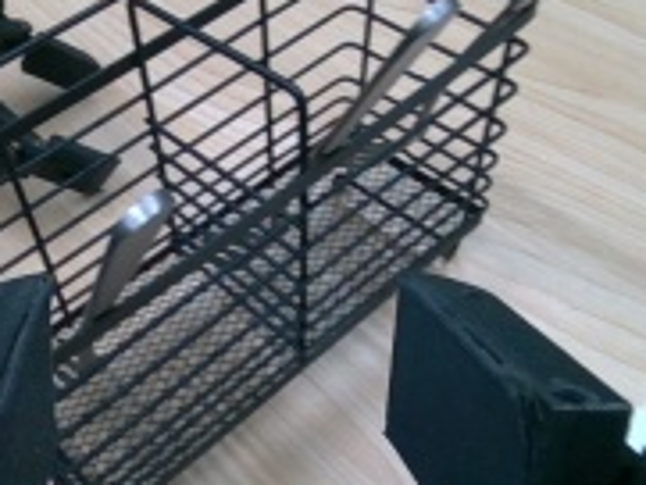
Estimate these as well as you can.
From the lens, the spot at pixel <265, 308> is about 33 cm away.
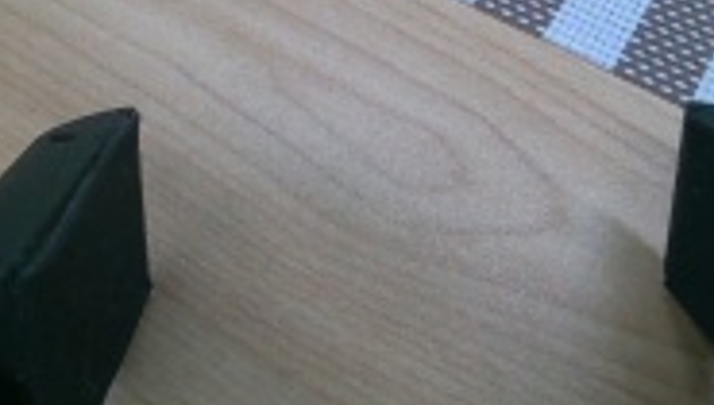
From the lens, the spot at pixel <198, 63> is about 12 cm away.
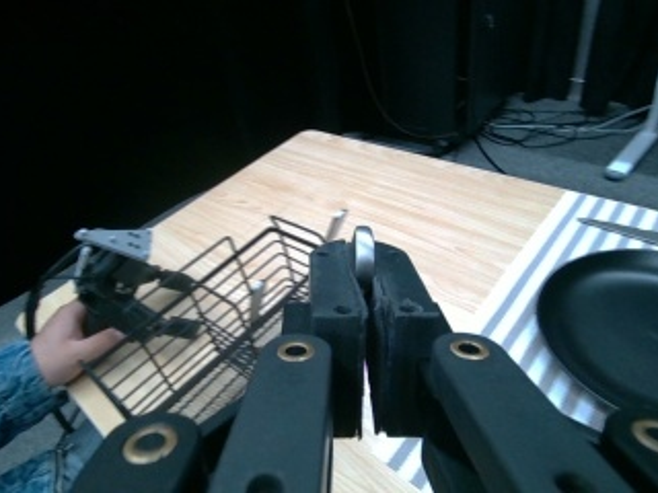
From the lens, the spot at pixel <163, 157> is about 157 cm away.
